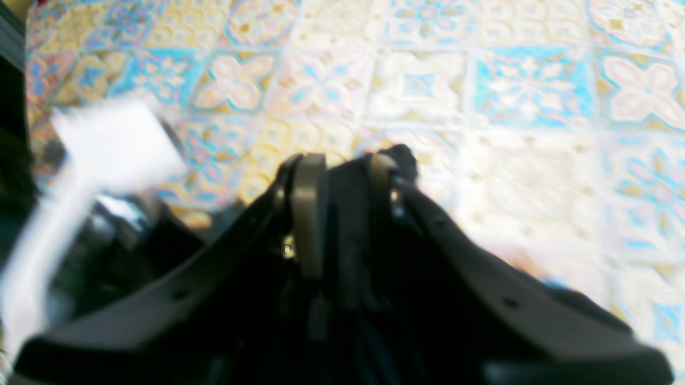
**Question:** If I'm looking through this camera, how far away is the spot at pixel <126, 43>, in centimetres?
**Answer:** about 32.3 cm

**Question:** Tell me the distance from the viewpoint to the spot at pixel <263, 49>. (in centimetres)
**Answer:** about 29.1 cm

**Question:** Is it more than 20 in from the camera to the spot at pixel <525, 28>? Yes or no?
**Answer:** no

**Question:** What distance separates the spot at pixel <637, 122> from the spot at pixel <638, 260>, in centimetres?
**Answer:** about 10.2 cm

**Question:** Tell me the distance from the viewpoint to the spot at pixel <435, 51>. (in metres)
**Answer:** about 0.258 m

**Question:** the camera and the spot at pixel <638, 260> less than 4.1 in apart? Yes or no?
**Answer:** no

